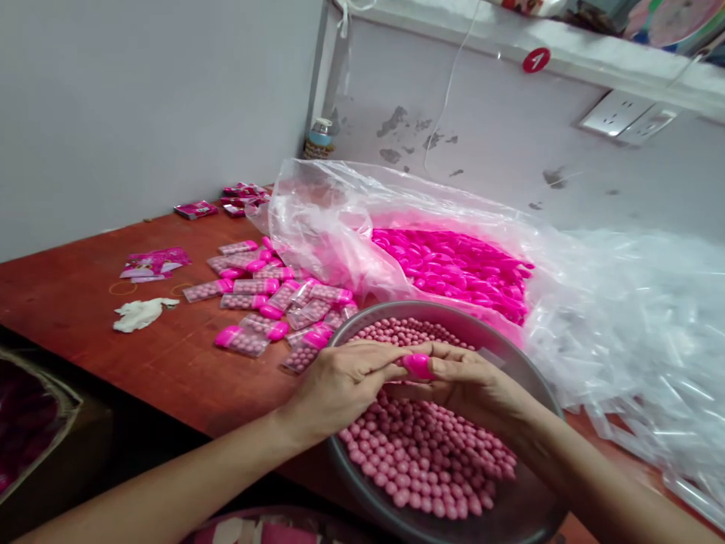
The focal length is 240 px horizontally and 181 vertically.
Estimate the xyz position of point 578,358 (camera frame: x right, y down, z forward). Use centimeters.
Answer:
(35.4, 18.9, 39.4)

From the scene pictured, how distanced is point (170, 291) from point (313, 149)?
2.234 feet

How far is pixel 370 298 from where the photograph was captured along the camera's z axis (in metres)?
0.432

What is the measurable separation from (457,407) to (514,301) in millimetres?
318

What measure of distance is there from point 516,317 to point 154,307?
0.629 metres

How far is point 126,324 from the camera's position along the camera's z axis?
1.030 feet

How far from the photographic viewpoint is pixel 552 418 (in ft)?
0.660

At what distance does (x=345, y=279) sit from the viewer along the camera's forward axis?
0.422 meters

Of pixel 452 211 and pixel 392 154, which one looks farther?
pixel 392 154

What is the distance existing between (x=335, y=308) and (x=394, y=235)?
258 mm

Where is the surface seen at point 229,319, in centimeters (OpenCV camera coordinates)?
(-21.3, 10.2, 37.2)

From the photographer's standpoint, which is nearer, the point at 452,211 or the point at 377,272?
the point at 377,272

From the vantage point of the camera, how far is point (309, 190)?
0.535 m

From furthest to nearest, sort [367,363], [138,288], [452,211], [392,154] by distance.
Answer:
1. [392,154]
2. [452,211]
3. [138,288]
4. [367,363]

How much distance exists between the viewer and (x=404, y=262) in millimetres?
457

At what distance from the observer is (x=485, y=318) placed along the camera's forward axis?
39.2 centimetres

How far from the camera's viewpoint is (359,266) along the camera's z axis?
16.37 inches

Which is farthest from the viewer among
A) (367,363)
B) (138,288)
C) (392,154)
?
(392,154)

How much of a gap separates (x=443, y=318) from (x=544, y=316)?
0.207 metres

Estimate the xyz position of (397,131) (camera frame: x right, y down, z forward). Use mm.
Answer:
(108, -570, 714)

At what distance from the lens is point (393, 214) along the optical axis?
1.948 feet

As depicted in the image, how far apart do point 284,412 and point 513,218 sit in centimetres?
58.5

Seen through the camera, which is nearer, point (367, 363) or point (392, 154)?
point (367, 363)
